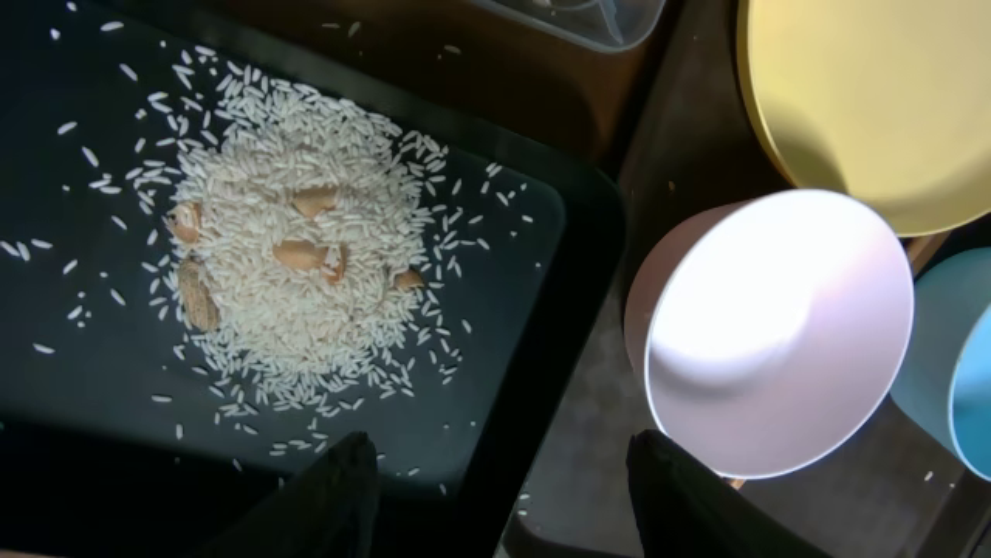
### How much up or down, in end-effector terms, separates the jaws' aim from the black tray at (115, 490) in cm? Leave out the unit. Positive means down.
+8.7

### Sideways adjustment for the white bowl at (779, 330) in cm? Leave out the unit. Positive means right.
+13.6

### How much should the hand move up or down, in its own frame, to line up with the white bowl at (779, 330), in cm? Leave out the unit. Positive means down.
+5.6

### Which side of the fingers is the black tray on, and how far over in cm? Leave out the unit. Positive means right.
-14.9

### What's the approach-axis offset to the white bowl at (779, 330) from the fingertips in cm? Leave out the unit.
13.6

